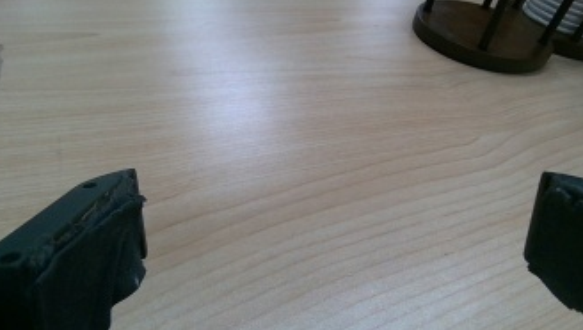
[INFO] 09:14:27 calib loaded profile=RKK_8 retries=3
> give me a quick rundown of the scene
Two black gripper fingers are open over a mostly bare, light wood-grain surface. At the top right there's a dark round base with thin uprights, partly cut off, with something pale and ridged behind it. Light is reflecting off the surface near the top.
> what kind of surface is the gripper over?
It's a light wood-grain tabletop.
> camera to the spot at (x=274, y=94) distance pls
Round it. Say it as you would aloud.
nine inches
> Which of the spot at (x=68, y=238) and the point at (x=489, y=31) is at the greater distance from the camera?
the point at (x=489, y=31)
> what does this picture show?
A wrist-camera view of an open black gripper above a mostly empty wood-grain surface, with part of a dark round-based object with uprights in the top right corner.
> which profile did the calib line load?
It loaded profile RKK_8.
